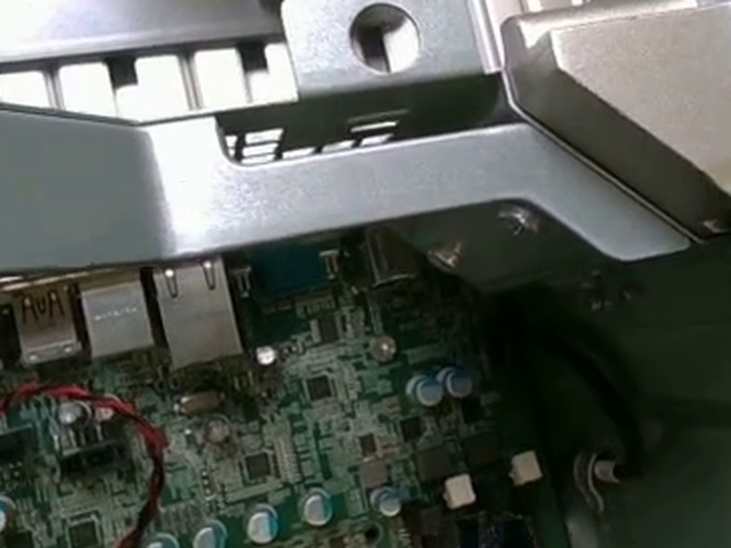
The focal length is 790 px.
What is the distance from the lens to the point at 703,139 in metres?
0.09

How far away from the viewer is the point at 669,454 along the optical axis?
0.599ft

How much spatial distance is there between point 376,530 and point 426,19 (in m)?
0.17

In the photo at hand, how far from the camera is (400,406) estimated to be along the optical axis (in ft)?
0.77

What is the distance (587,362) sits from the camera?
0.644 ft

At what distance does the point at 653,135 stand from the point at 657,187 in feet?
0.04

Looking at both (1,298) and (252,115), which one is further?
(1,298)

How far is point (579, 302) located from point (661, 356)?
0.03 m

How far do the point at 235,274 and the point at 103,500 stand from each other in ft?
0.23

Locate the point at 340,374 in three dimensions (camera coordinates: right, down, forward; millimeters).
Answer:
(-7, 29, 231)

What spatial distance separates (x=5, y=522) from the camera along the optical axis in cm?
20.2

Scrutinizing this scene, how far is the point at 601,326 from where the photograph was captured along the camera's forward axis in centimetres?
19.2

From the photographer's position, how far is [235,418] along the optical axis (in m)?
0.22

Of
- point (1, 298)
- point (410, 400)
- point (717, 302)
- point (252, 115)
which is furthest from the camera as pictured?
point (410, 400)

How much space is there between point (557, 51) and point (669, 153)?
19 millimetres

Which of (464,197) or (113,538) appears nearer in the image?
(464,197)

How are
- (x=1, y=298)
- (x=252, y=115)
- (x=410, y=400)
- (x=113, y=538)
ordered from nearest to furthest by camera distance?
1. (x=252, y=115)
2. (x=1, y=298)
3. (x=113, y=538)
4. (x=410, y=400)

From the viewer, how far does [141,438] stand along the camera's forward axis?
8.62 inches

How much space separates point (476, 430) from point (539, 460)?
0.02 m

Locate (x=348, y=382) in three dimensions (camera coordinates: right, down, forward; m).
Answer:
(-0.005, 0.031, 0.232)

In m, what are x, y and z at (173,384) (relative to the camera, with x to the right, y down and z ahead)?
(-0.052, 0.030, 0.222)

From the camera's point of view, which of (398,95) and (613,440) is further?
(613,440)

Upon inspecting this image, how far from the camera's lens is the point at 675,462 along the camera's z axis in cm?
18.1
